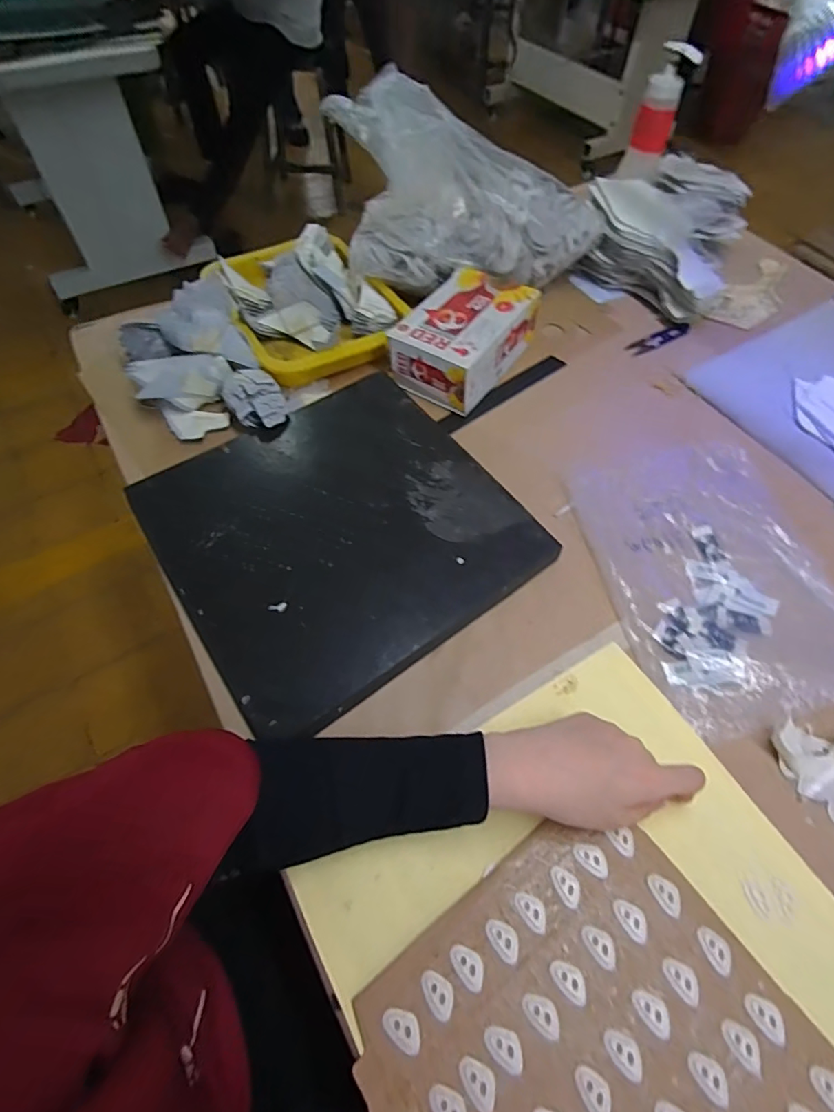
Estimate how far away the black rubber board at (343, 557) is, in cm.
49.6
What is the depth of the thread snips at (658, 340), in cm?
67.9
